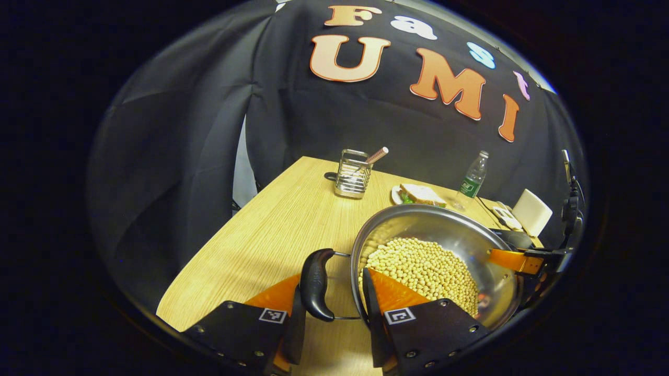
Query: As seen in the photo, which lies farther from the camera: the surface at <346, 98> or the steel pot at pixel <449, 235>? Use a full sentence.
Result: Measured from the camera, the farther of the surface at <346, 98> and the steel pot at pixel <449, 235> is the surface at <346, 98>.
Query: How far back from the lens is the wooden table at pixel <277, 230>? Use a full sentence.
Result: Seen from the camera, the wooden table at pixel <277, 230> lies at a depth of 9.4 inches.
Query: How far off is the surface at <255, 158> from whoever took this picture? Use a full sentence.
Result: From the lens, the surface at <255, 158> is about 28.0 inches away.
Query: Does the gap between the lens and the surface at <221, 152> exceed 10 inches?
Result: Yes
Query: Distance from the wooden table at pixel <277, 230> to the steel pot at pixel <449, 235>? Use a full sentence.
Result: The distance separating the steel pot at pixel <449, 235> and the wooden table at pixel <277, 230> is roughly 10.7 inches.
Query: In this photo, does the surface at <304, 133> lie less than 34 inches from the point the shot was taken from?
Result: Yes
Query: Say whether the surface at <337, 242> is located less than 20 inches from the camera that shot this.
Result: Yes
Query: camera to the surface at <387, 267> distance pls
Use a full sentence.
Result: The distance between the lens and the surface at <387, 267> is 6.8 inches.
